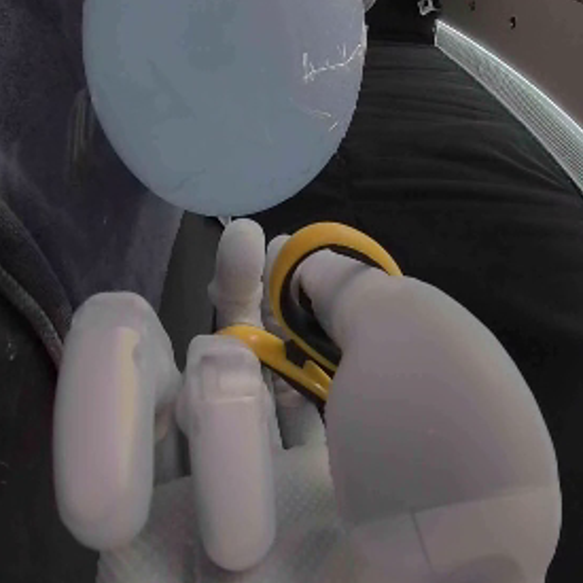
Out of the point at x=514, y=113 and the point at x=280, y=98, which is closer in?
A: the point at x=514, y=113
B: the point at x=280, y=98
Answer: B
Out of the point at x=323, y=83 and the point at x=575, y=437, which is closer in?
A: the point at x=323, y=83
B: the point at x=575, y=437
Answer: A
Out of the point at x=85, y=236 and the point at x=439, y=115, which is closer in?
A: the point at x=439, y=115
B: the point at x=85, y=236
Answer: B
